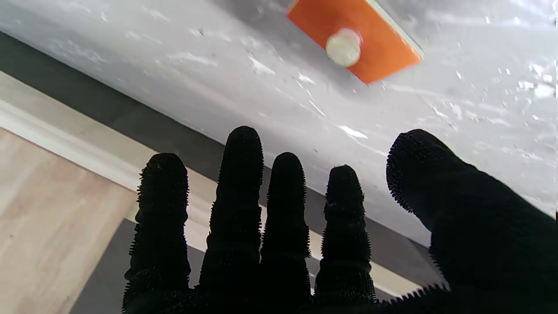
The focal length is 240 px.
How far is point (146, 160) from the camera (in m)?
0.34
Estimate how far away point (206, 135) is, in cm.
36.5
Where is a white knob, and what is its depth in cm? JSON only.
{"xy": [343, 42], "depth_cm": 9.7}
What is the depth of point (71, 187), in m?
0.31
